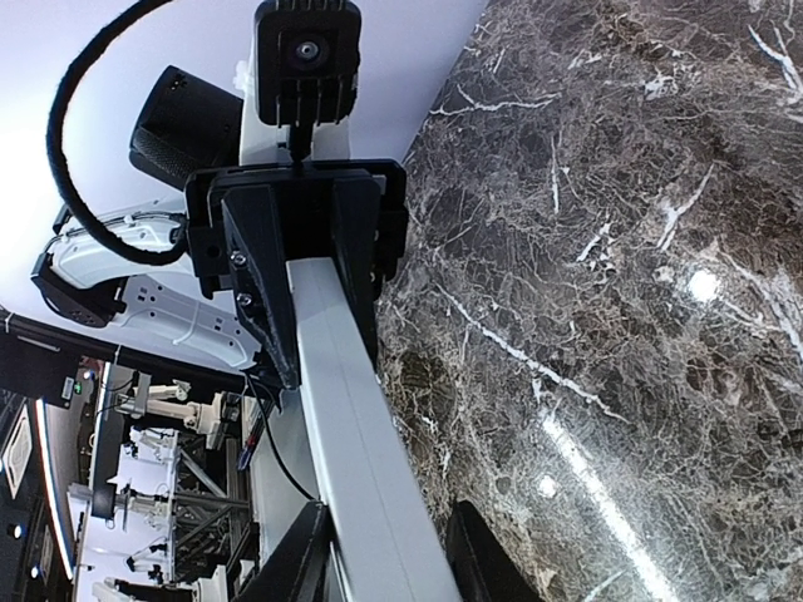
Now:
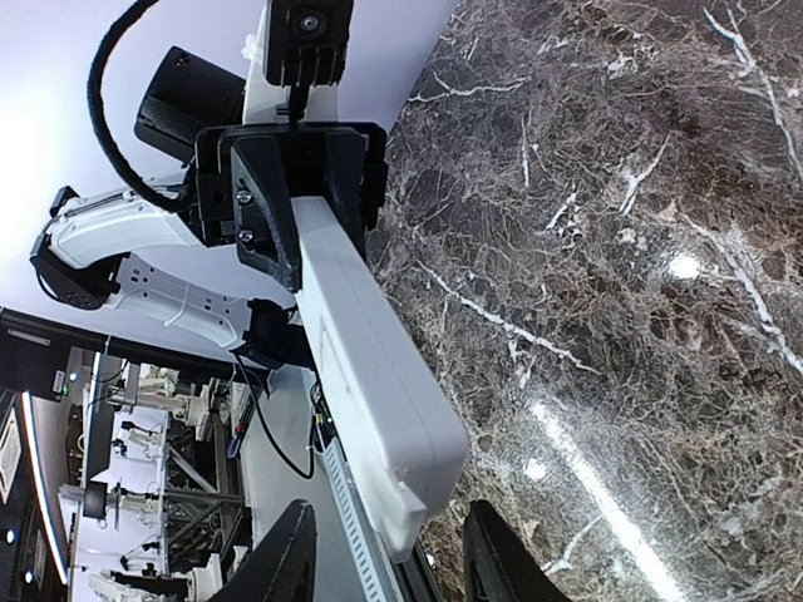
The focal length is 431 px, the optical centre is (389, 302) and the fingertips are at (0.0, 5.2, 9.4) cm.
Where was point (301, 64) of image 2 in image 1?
[300, 100]
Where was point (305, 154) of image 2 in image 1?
[310, 203]
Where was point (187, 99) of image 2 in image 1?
[183, 129]
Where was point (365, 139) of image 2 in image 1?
[382, 182]
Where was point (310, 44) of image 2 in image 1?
[310, 75]
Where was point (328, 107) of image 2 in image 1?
[337, 144]
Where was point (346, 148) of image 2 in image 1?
[358, 198]
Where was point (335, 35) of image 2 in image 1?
[340, 64]
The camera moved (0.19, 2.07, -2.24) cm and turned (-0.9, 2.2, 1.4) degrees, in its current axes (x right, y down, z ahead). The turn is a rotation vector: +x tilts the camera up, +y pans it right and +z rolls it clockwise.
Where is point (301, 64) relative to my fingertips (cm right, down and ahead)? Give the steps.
In image 1: (300, 100)
Lens distortion: too large to triangulate
Depth by eye ≈ 16.6 cm
Right of the camera ≈ -3.8 cm
Down from the camera ≈ -10.4 cm
Offset = (right, down, depth) − fingertips = (-3.8, -10.4, 16.6) − (0.0, 5.2, 9.4) = (-3.8, -15.6, 7.2) cm
Between the fingers? no
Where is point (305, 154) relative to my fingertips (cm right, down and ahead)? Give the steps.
In image 1: (310, 203)
Lens distortion: too large to triangulate
Depth by eye ≈ 20.0 cm
Right of the camera ≈ -4.1 cm
Down from the camera ≈ -7.2 cm
Offset = (right, down, depth) − fingertips = (-4.1, -7.2, 20.0) − (0.0, 5.2, 9.4) = (-4.1, -12.4, 10.6) cm
Between the fingers? no
